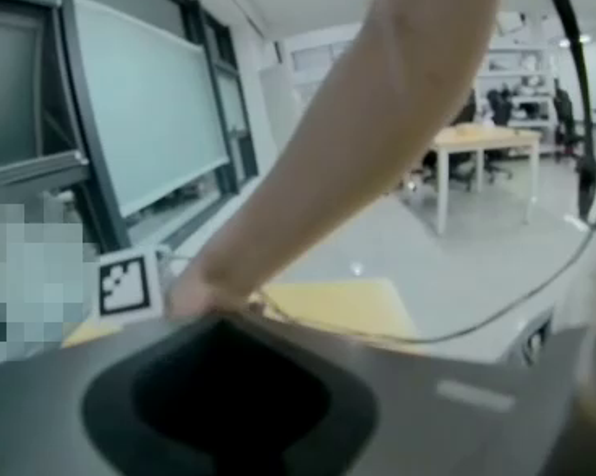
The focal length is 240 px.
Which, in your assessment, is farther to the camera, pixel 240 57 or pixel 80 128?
pixel 240 57

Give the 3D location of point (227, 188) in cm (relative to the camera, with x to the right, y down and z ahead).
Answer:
(-72.4, -51.3, 244.6)

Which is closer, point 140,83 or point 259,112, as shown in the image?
point 140,83

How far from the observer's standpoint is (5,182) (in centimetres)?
41.6

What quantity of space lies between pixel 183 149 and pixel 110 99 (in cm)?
74.0

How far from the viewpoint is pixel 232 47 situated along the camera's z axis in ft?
8.363

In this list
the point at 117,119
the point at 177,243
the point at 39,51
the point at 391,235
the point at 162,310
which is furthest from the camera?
the point at 391,235

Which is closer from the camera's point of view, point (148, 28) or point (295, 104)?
point (148, 28)

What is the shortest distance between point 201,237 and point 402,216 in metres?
1.833

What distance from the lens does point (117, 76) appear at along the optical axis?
92.7 cm

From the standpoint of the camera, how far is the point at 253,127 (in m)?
2.942

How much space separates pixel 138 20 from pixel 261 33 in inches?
105.96

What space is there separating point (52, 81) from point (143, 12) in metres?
1.199

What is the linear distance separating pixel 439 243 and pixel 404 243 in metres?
0.272

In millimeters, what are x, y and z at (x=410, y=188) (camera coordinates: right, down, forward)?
(1397, -560, 3008)

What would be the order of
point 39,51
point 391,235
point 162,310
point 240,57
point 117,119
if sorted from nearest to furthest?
point 162,310, point 39,51, point 117,119, point 391,235, point 240,57

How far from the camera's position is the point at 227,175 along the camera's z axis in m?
2.407

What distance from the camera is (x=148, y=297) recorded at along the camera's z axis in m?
0.168

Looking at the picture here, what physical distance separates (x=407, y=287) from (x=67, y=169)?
73.79 inches

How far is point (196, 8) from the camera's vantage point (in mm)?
1659

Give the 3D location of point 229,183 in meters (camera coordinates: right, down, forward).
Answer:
(-0.705, -0.564, 2.439)

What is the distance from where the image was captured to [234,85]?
2.582 meters

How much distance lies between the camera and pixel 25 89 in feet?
1.607
